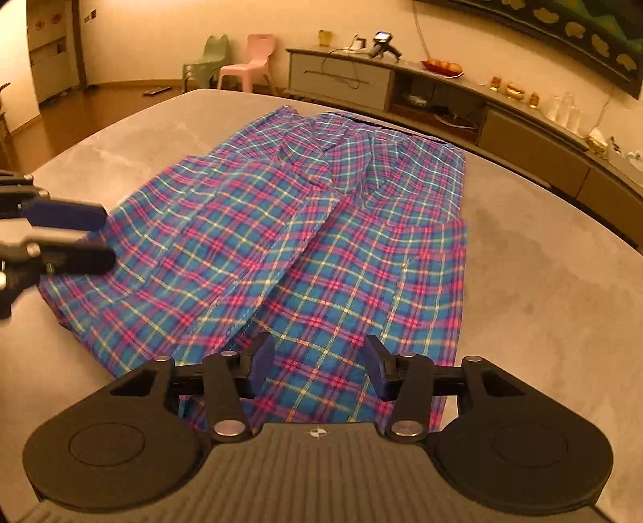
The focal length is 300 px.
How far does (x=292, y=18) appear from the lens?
132.6 cm

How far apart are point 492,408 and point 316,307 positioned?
0.433 feet

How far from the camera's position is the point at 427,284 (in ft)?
0.730

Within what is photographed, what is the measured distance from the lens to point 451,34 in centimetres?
102.3

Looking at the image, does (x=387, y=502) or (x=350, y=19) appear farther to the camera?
(x=350, y=19)

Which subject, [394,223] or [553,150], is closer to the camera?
[394,223]

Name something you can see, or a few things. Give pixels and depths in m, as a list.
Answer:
- pink chair [253,60]: 1.563 m
- green chair [209,56]: 1.642 m
- long low sideboard [502,121]: 0.970 m
- grey table [543,262]: 0.267 m

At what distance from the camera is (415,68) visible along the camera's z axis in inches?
42.66

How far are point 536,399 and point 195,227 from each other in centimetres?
25.4

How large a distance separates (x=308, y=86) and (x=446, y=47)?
752 mm

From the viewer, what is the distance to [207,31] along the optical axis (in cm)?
159.6

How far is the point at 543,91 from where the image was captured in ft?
3.108

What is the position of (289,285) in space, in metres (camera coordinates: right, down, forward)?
(-0.022, 0.008, 0.197)

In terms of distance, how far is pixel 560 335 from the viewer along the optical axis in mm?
206

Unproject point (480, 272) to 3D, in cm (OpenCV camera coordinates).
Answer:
(14.5, 0.0, 24.9)

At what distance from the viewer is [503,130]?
99.5 centimetres

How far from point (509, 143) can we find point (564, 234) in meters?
0.983
